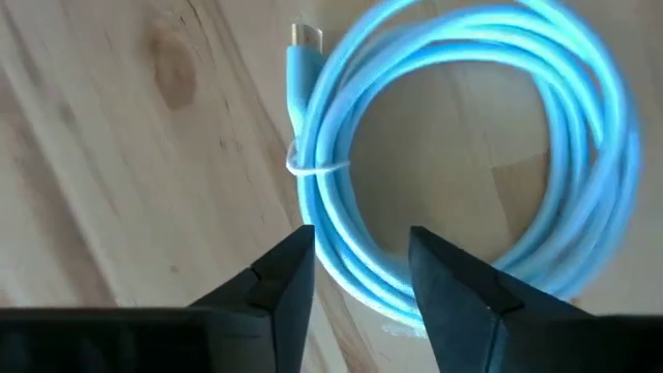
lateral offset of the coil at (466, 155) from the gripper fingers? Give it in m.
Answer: About 0.050 m to the right, I think.
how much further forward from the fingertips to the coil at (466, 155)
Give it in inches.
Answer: That'd be 2.1 in.
